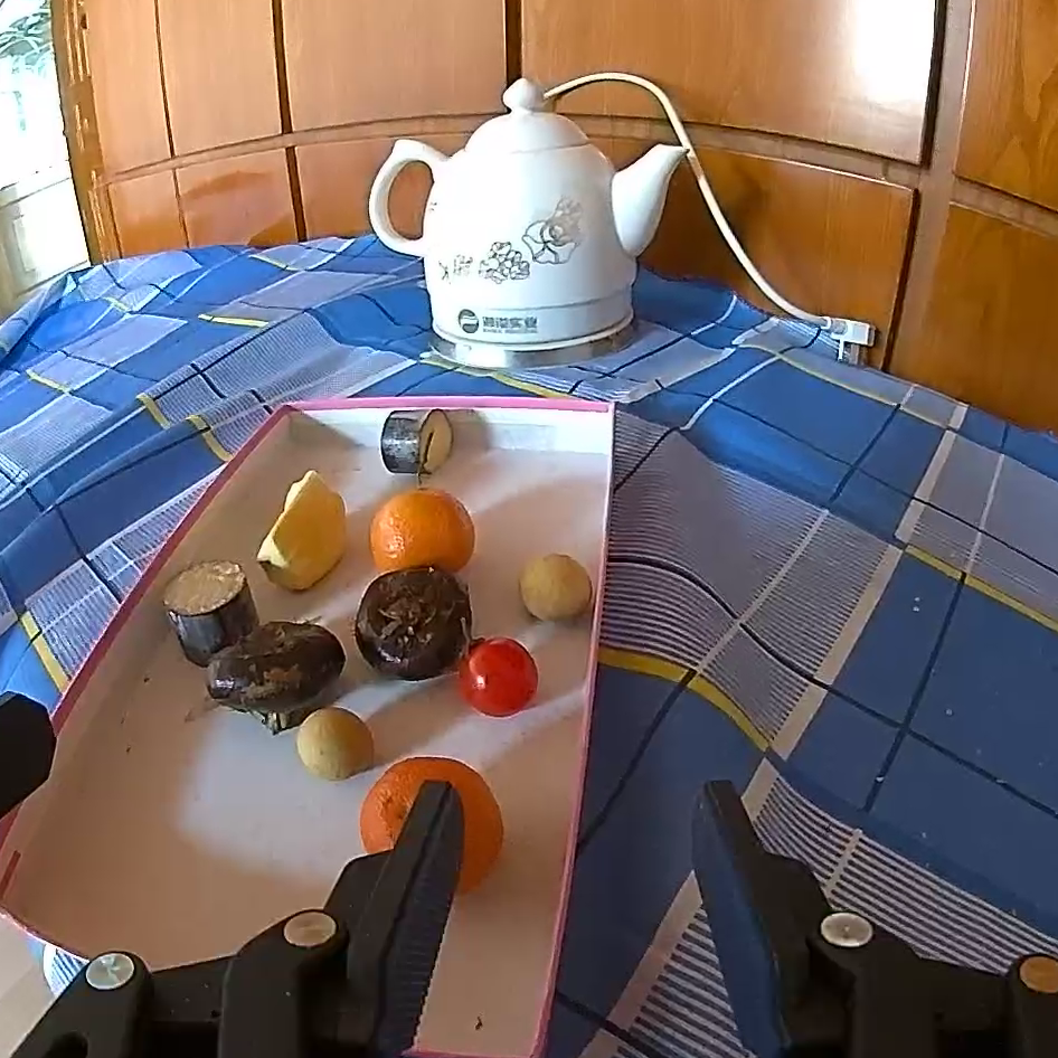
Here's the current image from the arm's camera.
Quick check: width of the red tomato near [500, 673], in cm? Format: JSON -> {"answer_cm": 2.6}
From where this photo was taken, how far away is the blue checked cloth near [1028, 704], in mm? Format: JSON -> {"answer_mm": 244}
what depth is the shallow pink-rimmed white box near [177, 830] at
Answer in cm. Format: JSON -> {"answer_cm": 19.5}
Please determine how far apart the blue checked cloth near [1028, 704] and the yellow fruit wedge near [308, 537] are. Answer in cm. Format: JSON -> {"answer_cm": 31.1}
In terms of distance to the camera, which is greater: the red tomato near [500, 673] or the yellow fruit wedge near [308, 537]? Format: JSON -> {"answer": "yellow fruit wedge"}
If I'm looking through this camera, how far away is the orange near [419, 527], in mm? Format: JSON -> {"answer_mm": 256}
